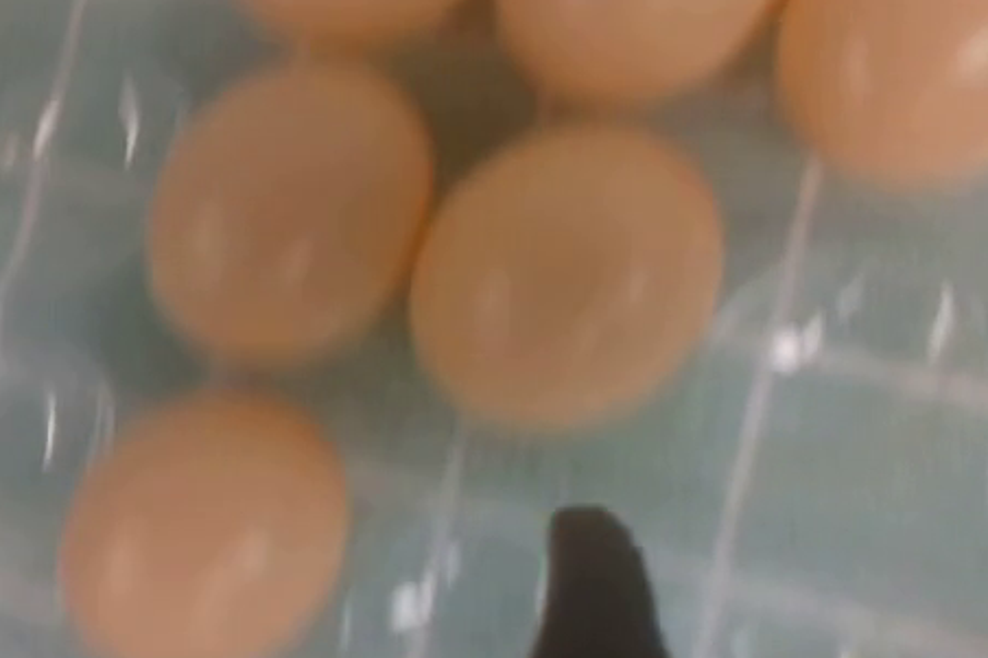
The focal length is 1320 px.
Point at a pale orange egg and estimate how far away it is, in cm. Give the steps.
Pixel: (206, 534)
Opposite edges: (64, 539), (346, 539)
Size in pixels = 346 - 64 = 282 px
Physical size ≈ 4.8 cm
Distance = focal length × physical size / size in pixels = 1320 × 4.8 / 282 = 22.5 cm
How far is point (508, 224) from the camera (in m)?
0.206
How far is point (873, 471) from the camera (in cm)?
22.2
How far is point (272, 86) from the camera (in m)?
0.230
